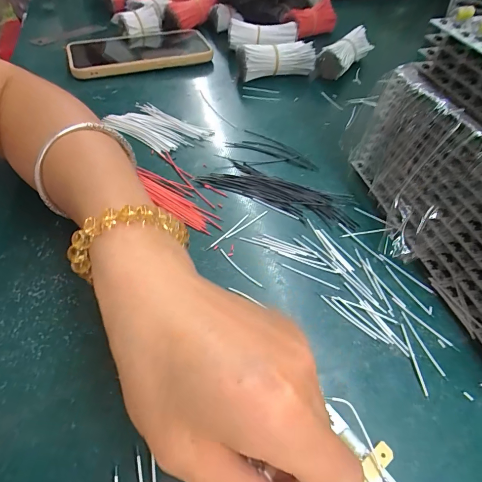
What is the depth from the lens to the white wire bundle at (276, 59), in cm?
40.0
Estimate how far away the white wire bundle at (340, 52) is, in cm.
42.6
